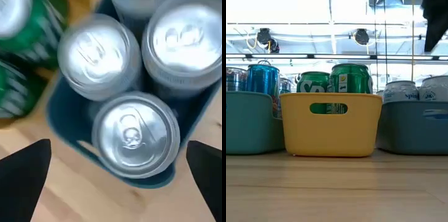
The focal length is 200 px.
claw tip to the silver can at x=136, y=134 distance (m): 0.03
